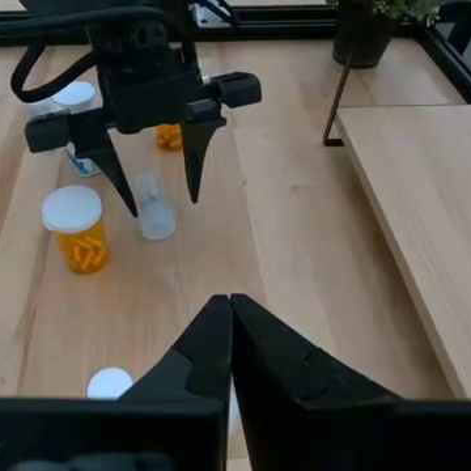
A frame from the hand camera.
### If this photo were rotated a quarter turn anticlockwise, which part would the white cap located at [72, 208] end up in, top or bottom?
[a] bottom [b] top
[a] bottom

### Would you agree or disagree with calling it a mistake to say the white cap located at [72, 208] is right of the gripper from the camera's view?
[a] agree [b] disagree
[a] agree

